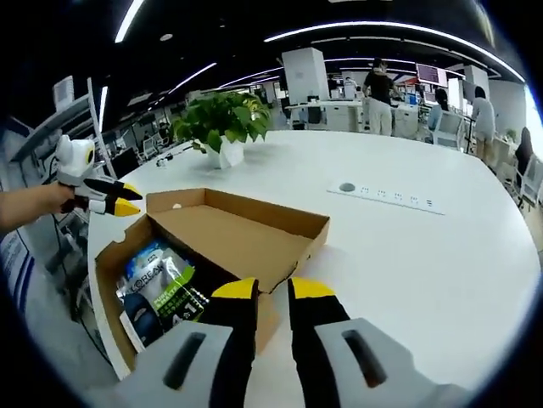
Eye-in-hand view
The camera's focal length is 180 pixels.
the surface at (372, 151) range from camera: 56 centimetres
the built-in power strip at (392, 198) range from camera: 33 centimetres
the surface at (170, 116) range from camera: 545 centimetres
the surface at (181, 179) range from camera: 66 centimetres
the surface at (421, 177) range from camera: 38 centimetres
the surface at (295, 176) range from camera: 49 centimetres
